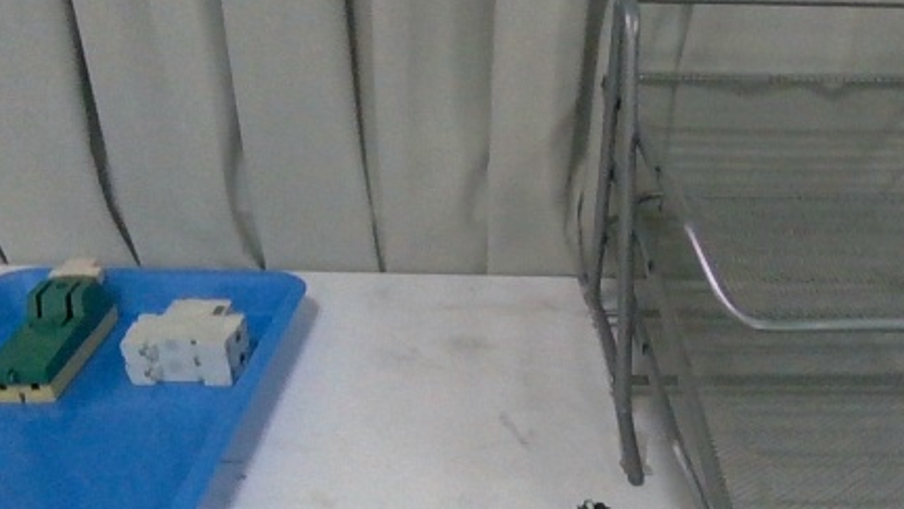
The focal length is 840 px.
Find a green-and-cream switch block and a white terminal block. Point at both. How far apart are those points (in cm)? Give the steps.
Green-and-cream switch block: at (49, 338), depth ~ 57.1 cm
White terminal block: at (187, 346), depth ~ 56.0 cm
Difference in the image plane ~ 10.0 cm
Depth difference = 57.1 - 56.0 = 1.1 cm
Distance = sqrt(difference in the image plane**2 + depth difference**2) = sqrt(10.0**2 + 1.1**2) = 10.1 cm
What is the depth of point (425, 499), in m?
0.495
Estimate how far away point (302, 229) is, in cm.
69.9
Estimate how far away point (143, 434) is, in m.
0.532
